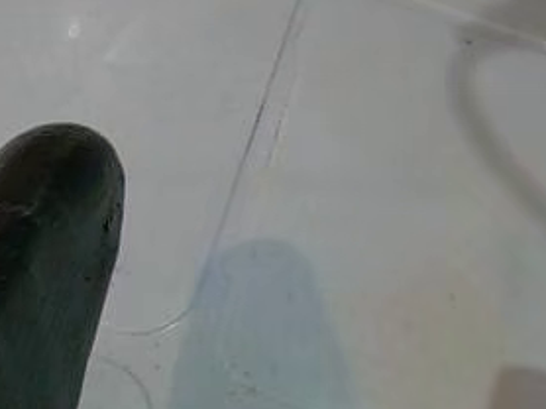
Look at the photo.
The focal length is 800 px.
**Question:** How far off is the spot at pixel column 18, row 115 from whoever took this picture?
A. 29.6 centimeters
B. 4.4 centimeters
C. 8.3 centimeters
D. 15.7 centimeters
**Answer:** D

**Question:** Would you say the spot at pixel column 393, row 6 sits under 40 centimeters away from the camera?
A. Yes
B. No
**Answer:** A

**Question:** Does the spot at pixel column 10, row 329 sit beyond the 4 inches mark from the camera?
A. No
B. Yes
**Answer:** A

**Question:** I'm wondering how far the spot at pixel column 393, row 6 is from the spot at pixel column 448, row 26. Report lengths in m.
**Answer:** 0.014 meters

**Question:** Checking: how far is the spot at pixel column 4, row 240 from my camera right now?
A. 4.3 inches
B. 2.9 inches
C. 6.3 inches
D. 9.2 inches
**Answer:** B

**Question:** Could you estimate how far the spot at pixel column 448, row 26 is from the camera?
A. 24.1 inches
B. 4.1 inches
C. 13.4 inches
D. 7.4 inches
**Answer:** D

